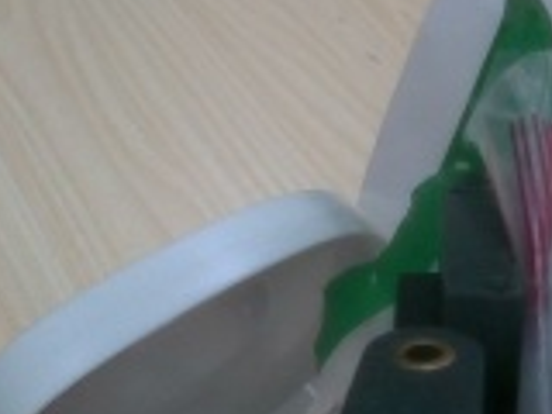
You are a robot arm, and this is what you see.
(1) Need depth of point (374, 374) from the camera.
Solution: about 7 cm
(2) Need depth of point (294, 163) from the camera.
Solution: about 36 cm
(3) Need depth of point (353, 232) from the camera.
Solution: about 11 cm
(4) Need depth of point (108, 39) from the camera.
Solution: about 40 cm
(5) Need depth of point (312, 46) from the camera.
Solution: about 40 cm
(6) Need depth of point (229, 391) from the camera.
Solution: about 14 cm
